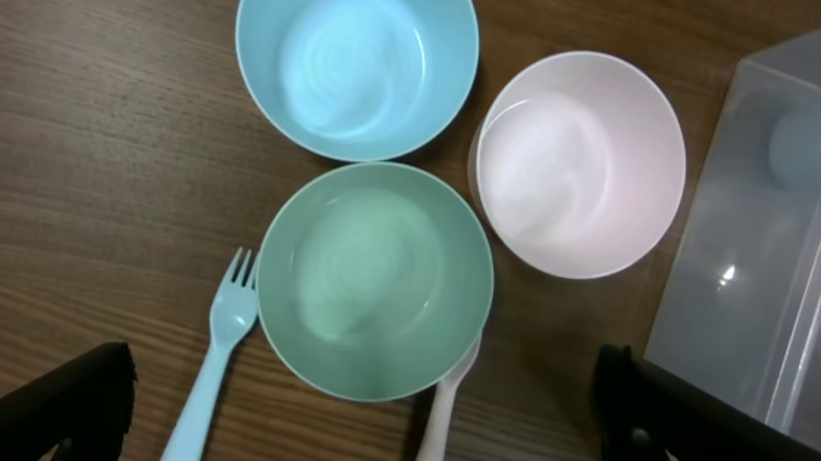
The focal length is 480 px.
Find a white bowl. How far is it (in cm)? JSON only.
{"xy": [577, 147], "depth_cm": 29.5}
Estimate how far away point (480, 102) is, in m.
0.288
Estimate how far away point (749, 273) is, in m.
0.253
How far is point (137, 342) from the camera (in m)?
0.265
